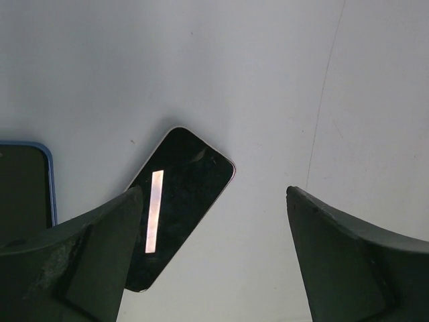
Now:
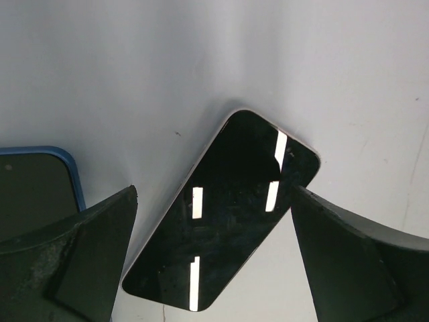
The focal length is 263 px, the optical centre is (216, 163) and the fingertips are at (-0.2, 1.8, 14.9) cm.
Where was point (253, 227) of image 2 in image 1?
[185, 217]
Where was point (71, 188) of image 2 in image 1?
[44, 178]
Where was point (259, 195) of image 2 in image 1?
[190, 191]
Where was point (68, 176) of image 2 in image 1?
[44, 167]
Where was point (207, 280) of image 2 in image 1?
[149, 261]
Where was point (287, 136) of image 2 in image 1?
[211, 148]
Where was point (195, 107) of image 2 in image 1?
[145, 123]
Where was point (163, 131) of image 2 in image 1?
[121, 138]
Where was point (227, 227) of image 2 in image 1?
[167, 216]
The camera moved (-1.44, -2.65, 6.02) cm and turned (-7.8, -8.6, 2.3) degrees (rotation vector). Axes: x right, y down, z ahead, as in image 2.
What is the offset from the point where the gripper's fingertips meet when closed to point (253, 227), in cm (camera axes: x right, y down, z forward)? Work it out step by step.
In image 1: (185, 217)
Lens distortion: small
Corrected for the turn = (185, 217) rotated by (7.8, 8.6, -2.3) degrees = (226, 181)
Disparity in y = 181 - 227 = -46 px
Pixels from centre = 181 - 163 = 18 px
Depth = (focal length * move down - pixels from centre * move ahead) / disparity = (263 * (-2.65) - 18 * 6.02) / (-46) = (-696.95 - 108.36) / (-46) = -805.31 / (-46) = 17.5 cm
Right of the camera = (x - centre x) * depth / focal length = (253 - 216) * 17.5 / 263 = 2.5 cm
Down from the camera = (y - centre y) * depth / focal length = (227 - 163) * 17.5 / 263 = 4.3 cm
From the fingertips = (right, down, depth) - fingertips = (2.5, 4.3, 17.5) - (-0.2, 1.8, 14.9) = (2.7, 2.5, 2.6) cm
Would closing now pinch that exact spot? no
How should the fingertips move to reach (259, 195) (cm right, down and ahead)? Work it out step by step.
In image 1: (190, 191)
Lens distortion: small
Corrected for the turn = (190, 191) rotated by (7.8, 8.6, -2.3) degrees = (230, 155)
Disparity in y = 155 - 195 = -40 px
Pixels from centre = 155 - 163 = -8 px
Depth = (focal length * move down - pixels from centre * move ahead) / disparity = (263 * (-2.65) - (-8) * 6.02) / (-40) = (-696.95 - (-48.16)) / (-40) = -648.79 / (-40) = 16.2 cm
Right of the camera = (x - centre x) * depth / focal length = (259 - 216) * 16.2 / 263 = 2.6 cm
Down from the camera = (y - centre y) * depth / focal length = (195 - 163) * 16.2 / 263 = 2.0 cm
From the fingertips = (right, down, depth) - fingertips = (2.6, 2.0, 16.2) - (-0.2, 1.8, 14.9) = (2.8, 0.2, 1.3) cm
Would closing now pinch that exact spot? maybe
